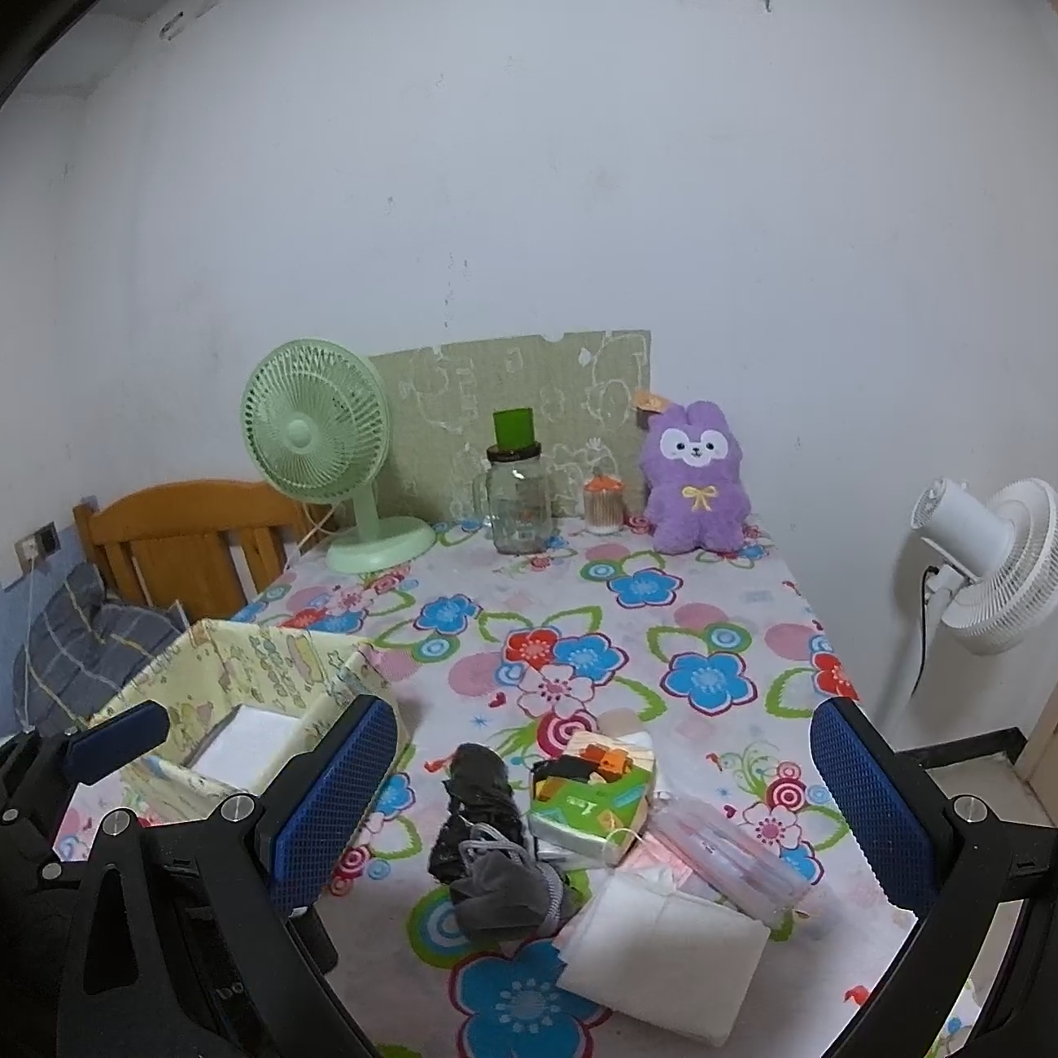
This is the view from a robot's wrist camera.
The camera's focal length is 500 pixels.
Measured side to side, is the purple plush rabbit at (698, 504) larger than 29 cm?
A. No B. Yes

A

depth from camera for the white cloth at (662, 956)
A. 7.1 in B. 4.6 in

A

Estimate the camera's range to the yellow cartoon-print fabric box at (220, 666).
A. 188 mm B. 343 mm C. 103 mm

B

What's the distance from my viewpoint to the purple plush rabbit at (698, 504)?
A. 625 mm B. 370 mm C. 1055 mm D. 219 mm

A

